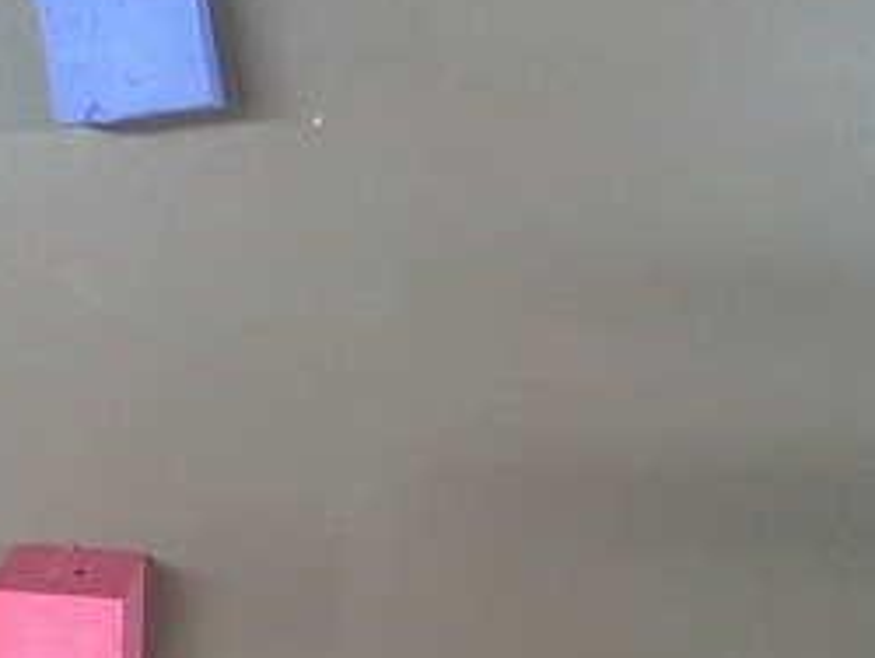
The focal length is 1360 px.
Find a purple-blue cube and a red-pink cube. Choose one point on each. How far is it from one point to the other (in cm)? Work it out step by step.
Purple-blue cube: at (131, 19), depth ~ 51.8 cm
Red-pink cube: at (61, 607), depth ~ 55.7 cm
Offset across the image ~ 23.4 cm
Depth offset = 55.7 - 51.8 = 3.9 cm
Total distance = sqrt(offset across the image**2 + depth offset**2) = sqrt(23.4**2 + 3.9**2) = 23.7 cm
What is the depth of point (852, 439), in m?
0.597
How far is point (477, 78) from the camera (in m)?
0.576
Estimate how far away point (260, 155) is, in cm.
58.3
